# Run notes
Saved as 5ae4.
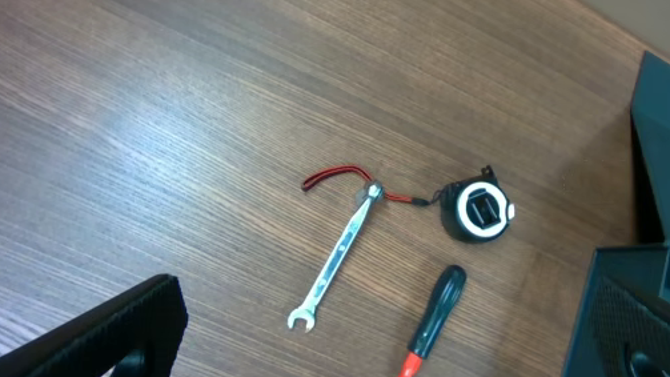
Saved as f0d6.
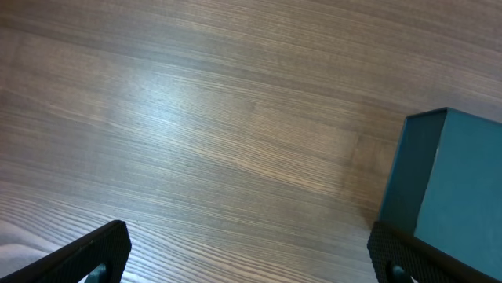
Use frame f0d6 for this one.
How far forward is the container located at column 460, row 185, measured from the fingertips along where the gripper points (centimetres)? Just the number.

17.9

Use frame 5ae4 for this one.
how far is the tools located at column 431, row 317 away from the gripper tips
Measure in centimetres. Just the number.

27.4

